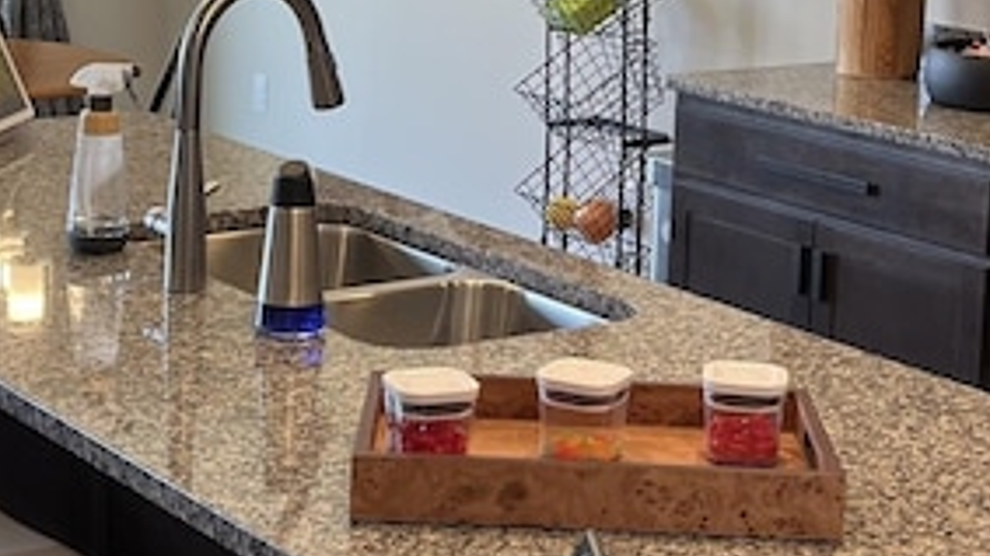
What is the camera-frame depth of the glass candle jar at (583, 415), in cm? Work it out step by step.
Edges: (583, 359), (583, 460)
True span across the view: about 9.5 cm
Span in pixels = 460 - 359 = 101 px
Focal length: about 2180 px
Depth = focal length * true span / span in pixels = 2180 * 9.5 / 101 = 205.0 cm
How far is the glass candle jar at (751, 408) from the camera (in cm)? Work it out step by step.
Edges: (746, 361), (746, 469)
True span across the view: about 9.7 cm
Span in pixels = 469 - 361 = 108 px
Depth = focal length * true span / span in pixels = 2180 * 9.7 / 108 = 195.8 cm
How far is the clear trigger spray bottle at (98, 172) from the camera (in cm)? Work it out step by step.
Edges: (98, 63), (98, 256)
True span across the view: about 26.7 cm
Span in pixels = 256 - 63 = 193 px
Depth = focal length * true span / span in pixels = 2180 * 26.7 / 193 = 301.6 cm
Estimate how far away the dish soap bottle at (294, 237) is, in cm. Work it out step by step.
Edges: (291, 161), (290, 337)
True span across the view: about 20.5 cm
Span in pixels = sqrt((291 - 290)^2 + (337 - 161)^2) = 176 px
Depth = focal length * true span / span in pixels = 2180 * 20.5 / 176 = 253.9 cm
